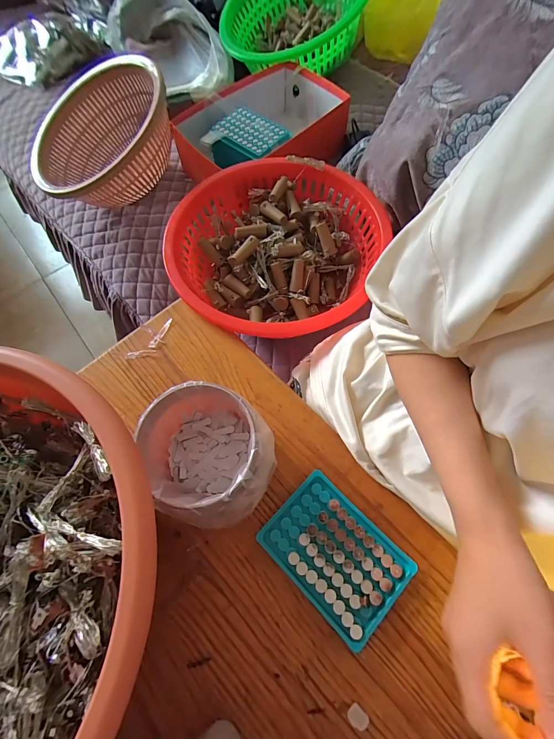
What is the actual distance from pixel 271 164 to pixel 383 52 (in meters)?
0.575

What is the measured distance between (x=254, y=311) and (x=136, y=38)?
0.884m

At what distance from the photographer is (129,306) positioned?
1.998 feet

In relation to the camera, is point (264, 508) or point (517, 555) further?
point (264, 508)

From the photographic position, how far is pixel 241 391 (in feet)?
1.325

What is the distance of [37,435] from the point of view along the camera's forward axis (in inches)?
12.14

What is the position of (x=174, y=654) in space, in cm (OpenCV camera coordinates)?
(-9.6, 26.6, 30.3)

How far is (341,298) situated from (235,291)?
0.175 m

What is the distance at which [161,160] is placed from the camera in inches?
22.84

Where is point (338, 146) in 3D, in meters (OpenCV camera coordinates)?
(0.129, -0.469, 0.681)

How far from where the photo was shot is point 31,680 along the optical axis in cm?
20.8

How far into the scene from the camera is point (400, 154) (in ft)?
1.538

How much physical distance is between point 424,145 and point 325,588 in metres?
0.558

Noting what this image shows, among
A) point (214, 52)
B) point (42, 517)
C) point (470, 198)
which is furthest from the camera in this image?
point (214, 52)

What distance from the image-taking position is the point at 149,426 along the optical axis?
0.315 metres

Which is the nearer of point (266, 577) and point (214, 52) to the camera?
point (266, 577)

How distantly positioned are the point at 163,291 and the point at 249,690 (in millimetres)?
558

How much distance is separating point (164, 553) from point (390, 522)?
0.235m

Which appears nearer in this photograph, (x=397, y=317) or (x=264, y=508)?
(x=397, y=317)

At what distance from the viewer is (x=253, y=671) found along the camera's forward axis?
0.298 m

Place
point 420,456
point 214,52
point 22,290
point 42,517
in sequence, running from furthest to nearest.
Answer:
point 22,290 → point 214,52 → point 420,456 → point 42,517

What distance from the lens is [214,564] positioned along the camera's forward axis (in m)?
0.334

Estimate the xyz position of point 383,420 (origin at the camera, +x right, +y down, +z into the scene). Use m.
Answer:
(0.116, 0.055, 0.353)
